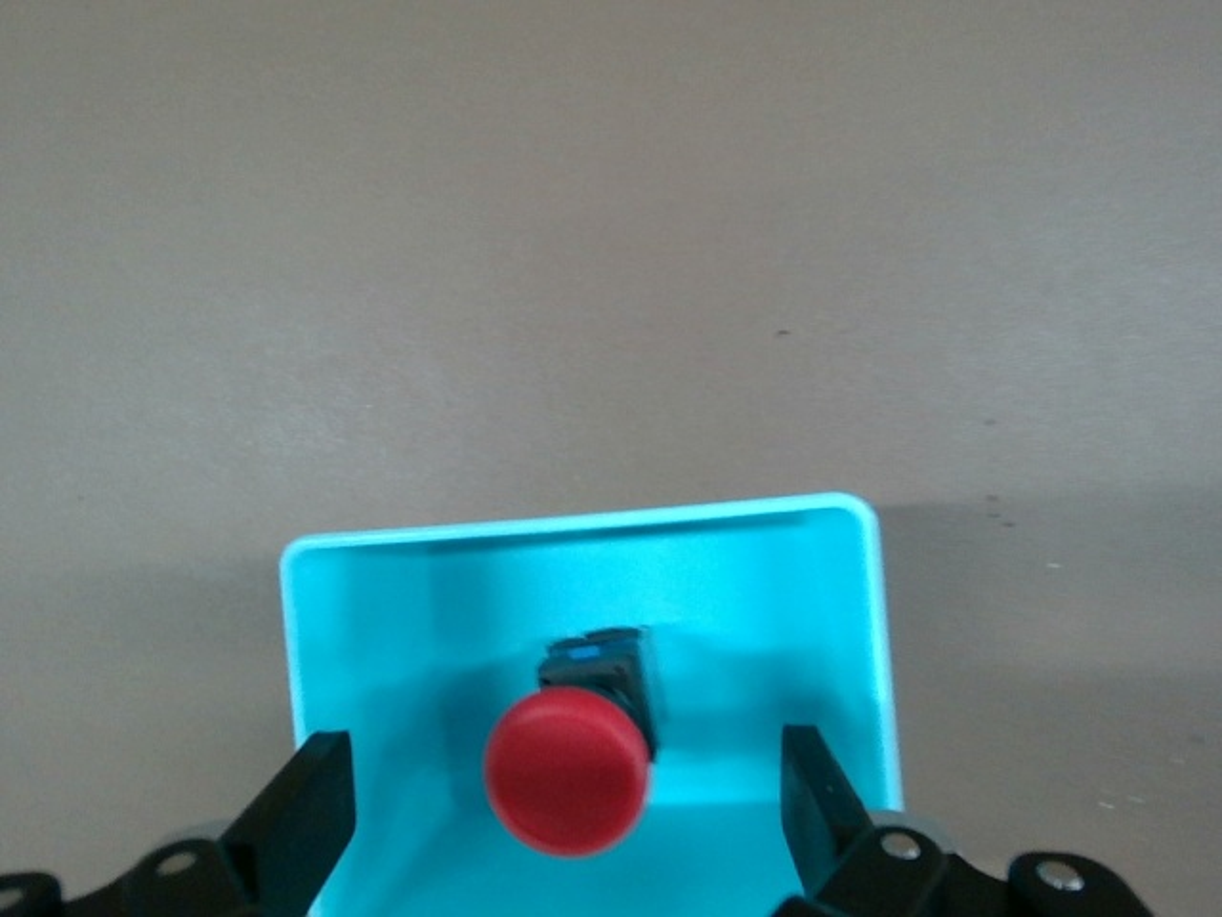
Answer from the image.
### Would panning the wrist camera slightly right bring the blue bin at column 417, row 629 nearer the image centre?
no

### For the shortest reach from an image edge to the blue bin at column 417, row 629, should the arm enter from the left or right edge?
left

